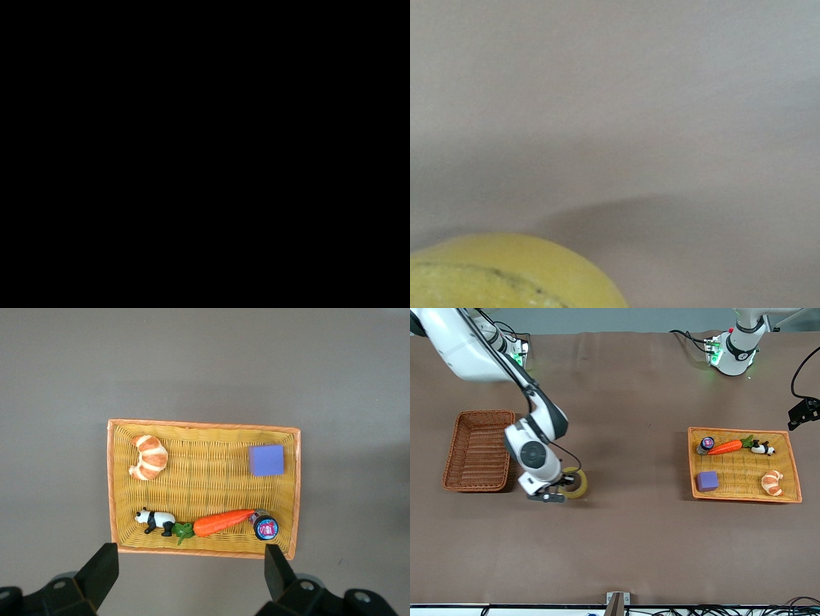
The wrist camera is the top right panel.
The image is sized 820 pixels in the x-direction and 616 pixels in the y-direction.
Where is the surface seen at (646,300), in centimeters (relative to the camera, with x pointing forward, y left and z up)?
(20.8, -1.4, -6.5)

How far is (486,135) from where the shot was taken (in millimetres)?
204

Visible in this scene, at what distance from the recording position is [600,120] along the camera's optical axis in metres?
0.203

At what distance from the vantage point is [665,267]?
8.15 inches

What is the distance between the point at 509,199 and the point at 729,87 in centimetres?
10.3

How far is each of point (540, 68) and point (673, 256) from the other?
9.6 cm

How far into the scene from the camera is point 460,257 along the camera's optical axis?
0.402 feet

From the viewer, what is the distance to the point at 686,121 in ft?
0.663

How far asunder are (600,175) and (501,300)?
0.315 ft

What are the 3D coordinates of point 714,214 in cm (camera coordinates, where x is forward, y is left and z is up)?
(20.5, -4.3, -2.6)

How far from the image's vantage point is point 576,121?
0.203 m

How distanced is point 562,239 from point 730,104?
0.091 metres

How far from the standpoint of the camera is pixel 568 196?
0.205 metres

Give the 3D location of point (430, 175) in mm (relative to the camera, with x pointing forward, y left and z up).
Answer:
(206, 76, -9)

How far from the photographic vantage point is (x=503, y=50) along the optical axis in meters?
0.201

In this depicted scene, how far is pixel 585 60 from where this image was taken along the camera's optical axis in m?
0.201

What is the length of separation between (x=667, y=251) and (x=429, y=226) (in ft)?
0.335
